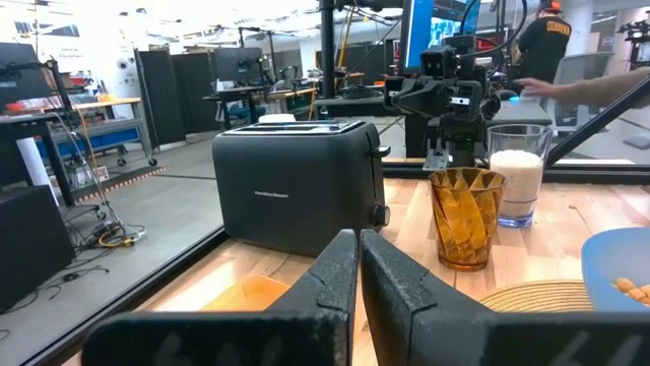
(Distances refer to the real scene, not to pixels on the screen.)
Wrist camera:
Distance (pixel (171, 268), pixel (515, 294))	17 inches.
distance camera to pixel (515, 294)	14 inches.
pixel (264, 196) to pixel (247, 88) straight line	171 inches.
